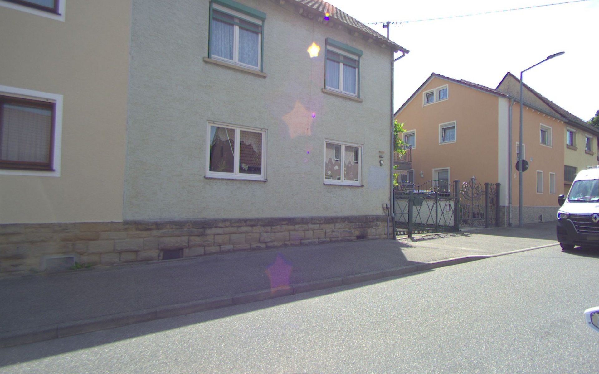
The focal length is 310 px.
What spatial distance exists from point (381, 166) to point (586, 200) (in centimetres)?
606

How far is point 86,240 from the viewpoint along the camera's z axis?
587cm

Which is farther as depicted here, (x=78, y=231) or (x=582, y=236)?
(x=582, y=236)

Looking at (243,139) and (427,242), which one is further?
(427,242)

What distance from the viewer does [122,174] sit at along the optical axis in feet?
20.6

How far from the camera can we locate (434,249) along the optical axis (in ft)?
26.9

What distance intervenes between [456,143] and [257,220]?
13.9 meters

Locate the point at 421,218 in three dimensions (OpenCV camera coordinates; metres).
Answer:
(5.50, 1.29, 14.17)

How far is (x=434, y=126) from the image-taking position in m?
18.3

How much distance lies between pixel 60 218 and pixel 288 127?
213 inches

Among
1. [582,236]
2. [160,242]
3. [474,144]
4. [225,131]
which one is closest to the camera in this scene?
[160,242]

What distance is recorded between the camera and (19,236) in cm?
535

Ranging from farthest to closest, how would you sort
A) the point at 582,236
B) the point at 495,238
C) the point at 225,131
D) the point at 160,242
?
the point at 495,238
the point at 582,236
the point at 225,131
the point at 160,242

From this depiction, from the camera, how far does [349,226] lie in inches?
380

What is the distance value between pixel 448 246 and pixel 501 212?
27.0ft

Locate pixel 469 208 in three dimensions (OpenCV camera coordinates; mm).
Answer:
(8985, 1010, 16394)

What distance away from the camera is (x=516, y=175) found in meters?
15.1

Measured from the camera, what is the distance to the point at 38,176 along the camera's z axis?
5.57m

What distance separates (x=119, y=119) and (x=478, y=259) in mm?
8683

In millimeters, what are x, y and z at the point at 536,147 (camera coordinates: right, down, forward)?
(13482, -2300, 17620)

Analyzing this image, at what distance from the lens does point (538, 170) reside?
17770 millimetres

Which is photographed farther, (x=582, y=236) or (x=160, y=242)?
(x=582, y=236)

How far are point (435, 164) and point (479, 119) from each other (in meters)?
3.28
